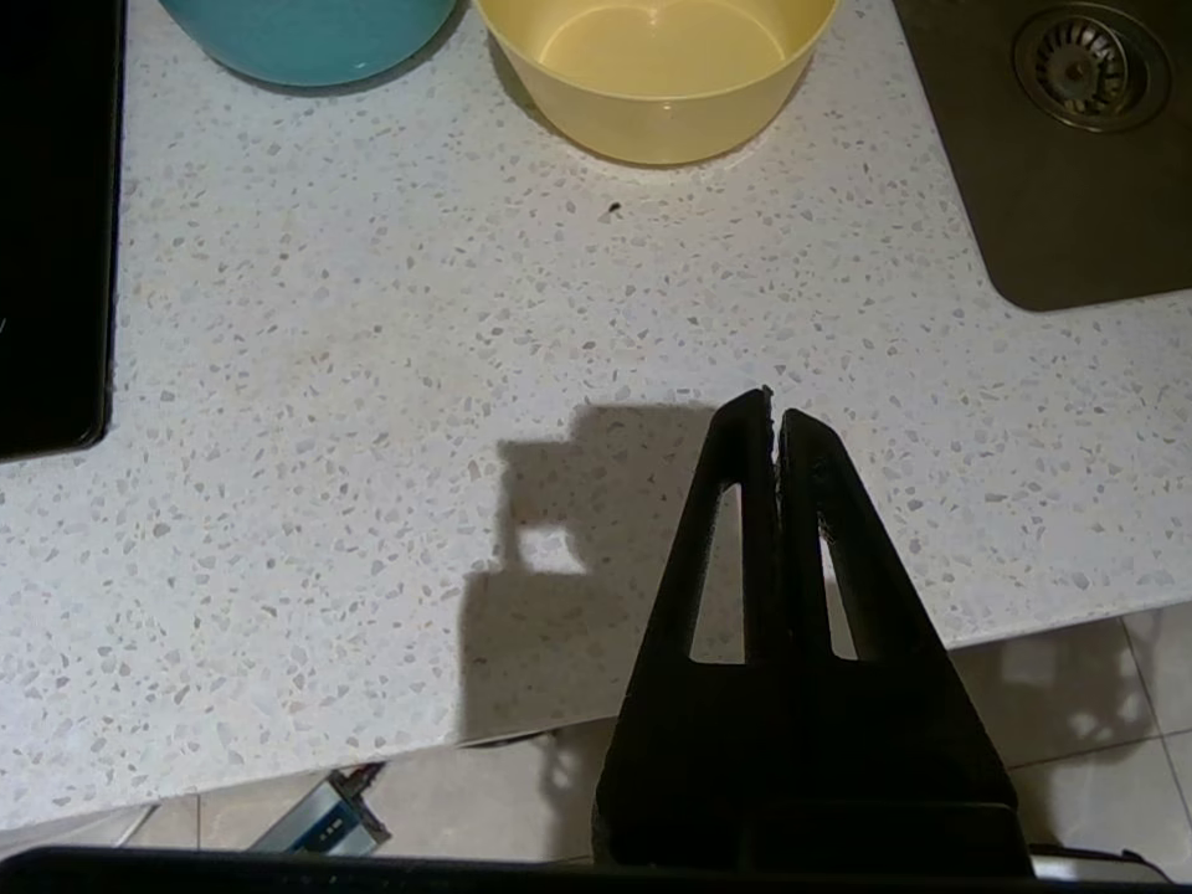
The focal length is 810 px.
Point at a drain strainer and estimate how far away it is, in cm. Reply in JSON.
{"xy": [1087, 54], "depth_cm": 32.0}
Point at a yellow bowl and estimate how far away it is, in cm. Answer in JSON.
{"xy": [656, 76], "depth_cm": 30.7}
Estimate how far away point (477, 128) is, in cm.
30.1
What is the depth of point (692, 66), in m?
0.308
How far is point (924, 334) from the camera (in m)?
0.277
